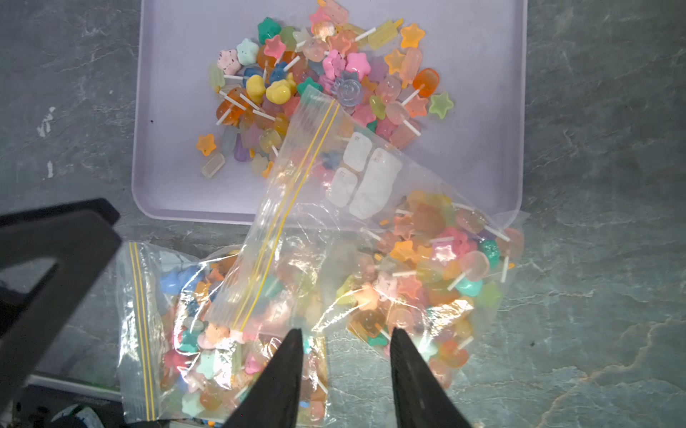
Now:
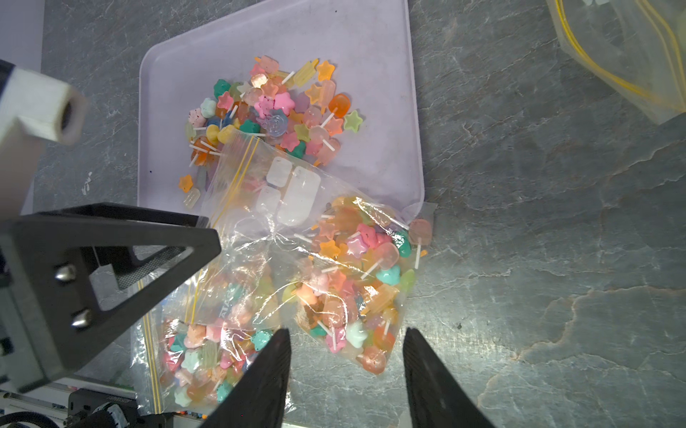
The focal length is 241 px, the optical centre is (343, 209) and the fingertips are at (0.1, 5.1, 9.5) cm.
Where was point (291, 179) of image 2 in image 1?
[369, 162]
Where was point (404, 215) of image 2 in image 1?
[494, 223]
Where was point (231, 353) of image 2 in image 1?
[265, 359]
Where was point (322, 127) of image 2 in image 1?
[403, 105]
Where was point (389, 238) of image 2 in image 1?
[478, 246]
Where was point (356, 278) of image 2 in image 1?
[434, 286]
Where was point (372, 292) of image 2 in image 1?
[465, 307]
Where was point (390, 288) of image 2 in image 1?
[471, 301]
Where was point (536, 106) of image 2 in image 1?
[644, 124]
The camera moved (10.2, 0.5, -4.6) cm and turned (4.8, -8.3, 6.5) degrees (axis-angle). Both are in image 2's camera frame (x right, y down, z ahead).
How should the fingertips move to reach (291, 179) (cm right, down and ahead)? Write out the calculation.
Same point in image 1: (369, 162)
Lens distortion: small
With the camera's turn undone = (369, 162) rotated by (-4.8, 8.3, -6.5) degrees = (400, 177)
Parallax in x = 400 − 291 = 109 px
Pixels from centre = 400 − 343 = 57 px
Depth = (focal length × move right − pixels from centre × move ahead) / parallax = (241 × 10.2 − 57 × (-4.6)) / 109 = (2458.2 − (-262.2)) / 109 = 2720.4 / 109 = 25.0 cm
Right of the camera ≈ -5.4 cm
Down from the camera ≈ -2.9 cm
Offset = (right, down, depth) − fingertips = (-5.4, -2.9, 25.0) − (0.1, 5.1, 9.5) = (-5.5, -8.0, 15.5) cm
Would the fingertips close on that exact spot? no
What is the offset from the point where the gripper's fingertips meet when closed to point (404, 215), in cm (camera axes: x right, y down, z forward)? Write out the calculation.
Same point in image 1: (494, 223)
Lens distortion: small
With the camera's turn undone = (494, 223) rotated by (-4.8, 8.3, -6.5) degrees = (551, 225)
Parallax in x = 551 − 404 = 147 px
Pixels from centre = 551 − 343 = 208 px
Depth = (focal length × move right − pixels from centre × move ahead) / parallax = (241 × 10.2 − 208 × (-4.6)) / 147 = (2458.2 − (-956.8)) / 147 = 3415 / 147 = 23.2 cm
Right of the camera = (x − centre x) × depth / focal length = (404 − 343) × 23.2 / 241 = 5.9 cm
Down from the camera = (y − centre y) × depth / focal length = (215 − 209) × 23.2 / 241 = 0.6 cm
Offset = (right, down, depth) − fingertips = (5.9, 0.6, 23.2) − (0.1, 5.1, 9.5) = (5.8, -4.5, 13.7) cm
Would the fingertips close on that exact spot? no
